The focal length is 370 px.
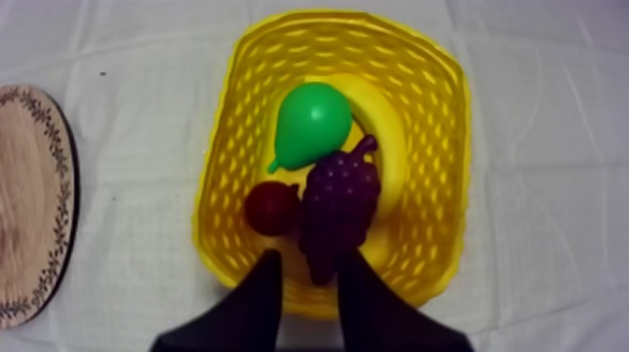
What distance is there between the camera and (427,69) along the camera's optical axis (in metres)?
0.288

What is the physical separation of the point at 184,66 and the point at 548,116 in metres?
0.414

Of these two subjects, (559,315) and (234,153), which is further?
(559,315)

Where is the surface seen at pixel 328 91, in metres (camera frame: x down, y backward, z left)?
(-0.071, -0.295, -0.002)

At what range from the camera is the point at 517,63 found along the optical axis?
14.83 inches

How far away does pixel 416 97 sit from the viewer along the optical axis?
0.317m

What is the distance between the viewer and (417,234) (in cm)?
29.2

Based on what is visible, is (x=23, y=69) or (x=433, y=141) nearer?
(x=433, y=141)

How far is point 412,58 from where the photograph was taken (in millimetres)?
285

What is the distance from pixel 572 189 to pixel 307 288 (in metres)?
0.316

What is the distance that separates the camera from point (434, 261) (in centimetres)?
25.1

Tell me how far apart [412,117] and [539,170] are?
0.163 meters

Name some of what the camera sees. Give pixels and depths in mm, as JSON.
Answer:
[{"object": "yellow basket", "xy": [441, 76], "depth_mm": 279}, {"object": "green pear", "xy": [311, 124], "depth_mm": 289}, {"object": "small red fruit", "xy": [271, 209], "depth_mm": 286}]

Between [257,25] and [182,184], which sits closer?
[257,25]

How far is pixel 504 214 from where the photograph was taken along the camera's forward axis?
340 mm

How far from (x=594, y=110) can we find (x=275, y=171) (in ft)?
1.335

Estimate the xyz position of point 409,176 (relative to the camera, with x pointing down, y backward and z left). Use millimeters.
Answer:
(-1, -321, -75)

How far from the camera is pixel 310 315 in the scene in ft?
0.742
